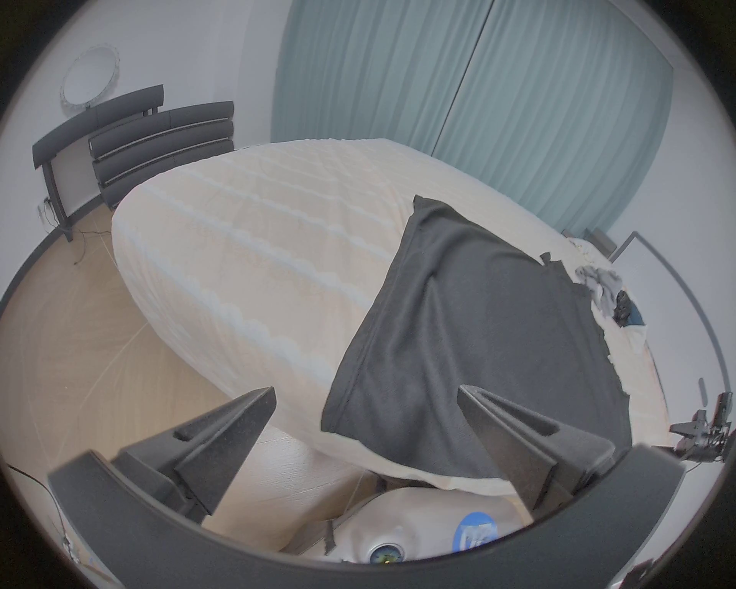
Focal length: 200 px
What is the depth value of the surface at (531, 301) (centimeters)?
26.1
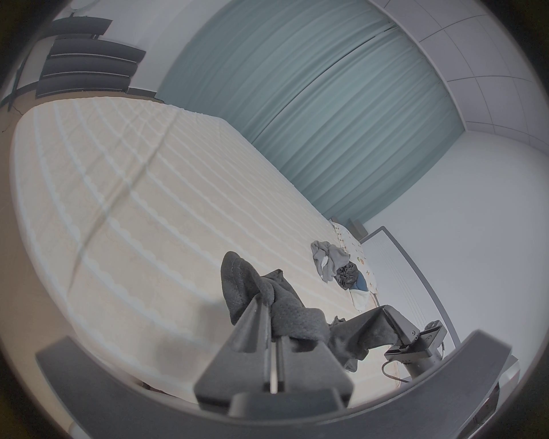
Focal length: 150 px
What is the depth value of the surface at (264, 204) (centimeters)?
63.7
